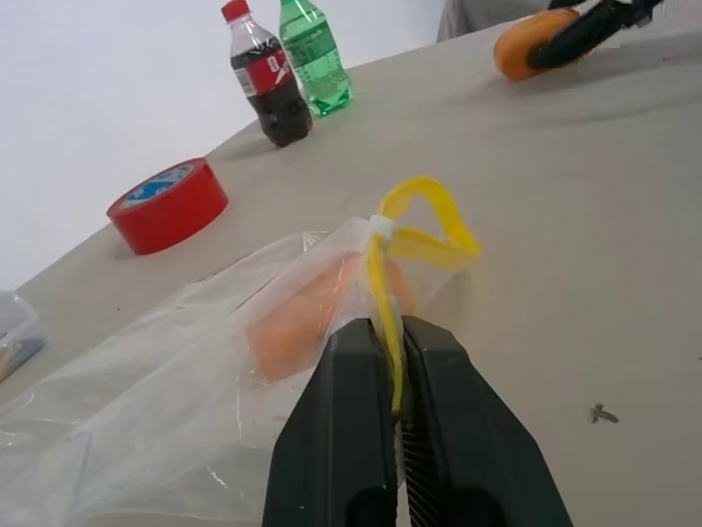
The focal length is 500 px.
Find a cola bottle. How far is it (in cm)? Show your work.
Pixel: (265, 77)
Endpoints: (238, 82), (286, 60)
Size in pixels = sqrt((286 - 238)^2 + (82 - 60)^2) = 53 px
Actual size: about 5.8 cm
Distance from the camera = focal length * actual size / size in pixels = 500 * 5.8 / 53 = 54.7 cm
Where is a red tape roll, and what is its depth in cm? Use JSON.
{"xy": [167, 204], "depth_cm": 46.2}
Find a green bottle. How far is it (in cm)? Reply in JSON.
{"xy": [311, 52], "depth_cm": 57.2}
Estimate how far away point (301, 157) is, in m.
0.531
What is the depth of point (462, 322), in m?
0.214
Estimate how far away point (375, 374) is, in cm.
7.3
